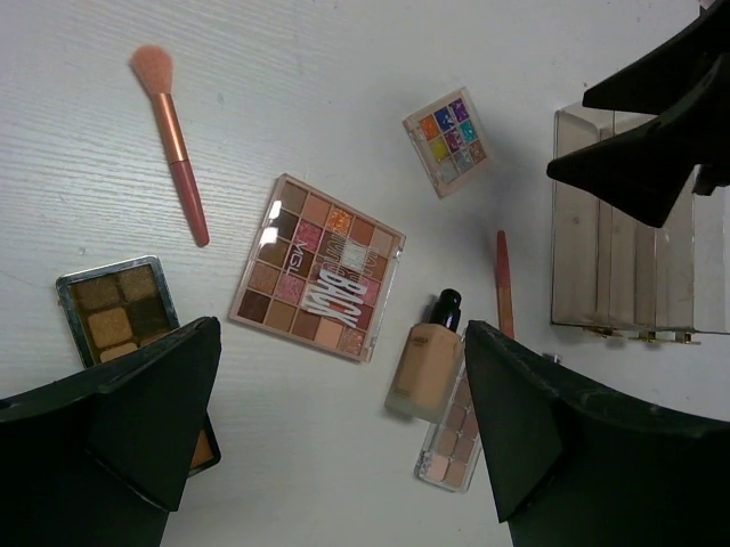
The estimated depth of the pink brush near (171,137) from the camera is 259 millimetres.
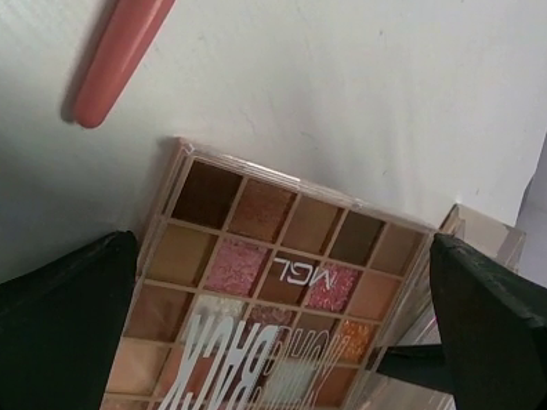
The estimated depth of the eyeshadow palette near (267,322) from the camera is 178 millimetres.
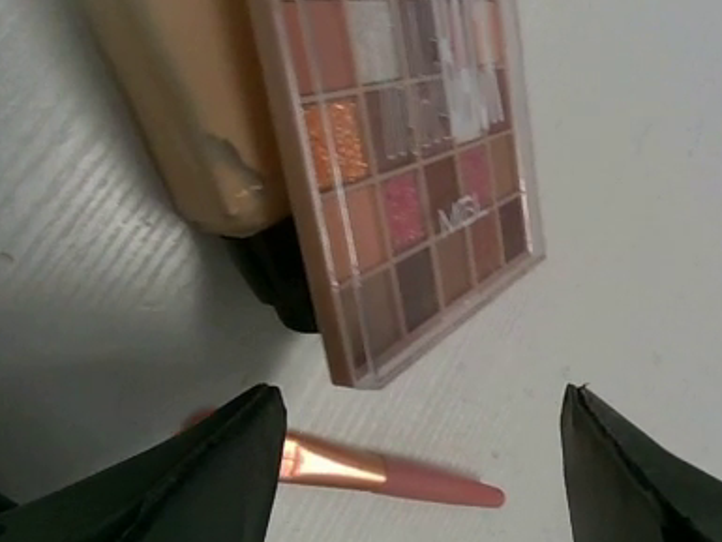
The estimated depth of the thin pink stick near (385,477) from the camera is 210 millimetres.
